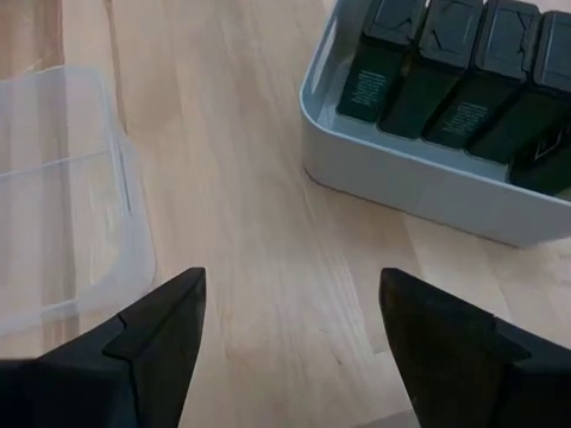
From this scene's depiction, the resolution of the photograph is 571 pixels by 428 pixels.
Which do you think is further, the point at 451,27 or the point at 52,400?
the point at 451,27

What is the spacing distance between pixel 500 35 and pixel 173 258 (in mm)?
245

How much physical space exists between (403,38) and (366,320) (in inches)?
6.87

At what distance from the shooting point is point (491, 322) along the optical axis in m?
0.07

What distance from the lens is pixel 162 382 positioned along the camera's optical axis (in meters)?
0.07

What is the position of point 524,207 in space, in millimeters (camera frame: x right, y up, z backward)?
(129, 4, -218)

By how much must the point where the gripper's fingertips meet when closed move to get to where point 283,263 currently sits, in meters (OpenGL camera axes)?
(-0.004, -0.015, -0.158)

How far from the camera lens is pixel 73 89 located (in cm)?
31.2

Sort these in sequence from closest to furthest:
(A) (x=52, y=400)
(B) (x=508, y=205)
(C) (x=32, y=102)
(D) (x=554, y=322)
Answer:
(A) (x=52, y=400) < (B) (x=508, y=205) < (D) (x=554, y=322) < (C) (x=32, y=102)

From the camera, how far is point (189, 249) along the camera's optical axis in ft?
0.88

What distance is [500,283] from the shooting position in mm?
267

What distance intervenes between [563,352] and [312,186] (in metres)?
0.23

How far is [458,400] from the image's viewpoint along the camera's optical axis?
0.07m

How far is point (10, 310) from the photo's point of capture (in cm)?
24.9

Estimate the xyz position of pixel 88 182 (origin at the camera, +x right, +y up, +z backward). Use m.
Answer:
(-0.151, 0.024, -0.283)

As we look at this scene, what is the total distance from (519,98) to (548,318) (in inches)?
5.59

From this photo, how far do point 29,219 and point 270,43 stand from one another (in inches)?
9.49

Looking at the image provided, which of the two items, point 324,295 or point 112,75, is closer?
point 324,295

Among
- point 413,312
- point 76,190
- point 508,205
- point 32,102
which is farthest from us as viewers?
point 32,102

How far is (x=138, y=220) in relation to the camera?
27.5 cm

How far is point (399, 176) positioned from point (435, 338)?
164 millimetres

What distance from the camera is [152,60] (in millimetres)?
323

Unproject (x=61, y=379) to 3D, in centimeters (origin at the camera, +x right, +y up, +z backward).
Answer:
(-2.5, -1.8, -4.0)

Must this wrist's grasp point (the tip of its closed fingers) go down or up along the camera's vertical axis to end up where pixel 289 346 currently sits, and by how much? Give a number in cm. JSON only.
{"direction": "down", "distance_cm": 6.7}

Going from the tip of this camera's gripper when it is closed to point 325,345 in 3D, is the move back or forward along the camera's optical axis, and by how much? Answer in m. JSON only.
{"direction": "forward", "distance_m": 0.140}

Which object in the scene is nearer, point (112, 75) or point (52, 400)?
point (52, 400)

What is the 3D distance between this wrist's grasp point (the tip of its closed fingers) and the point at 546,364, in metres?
0.06
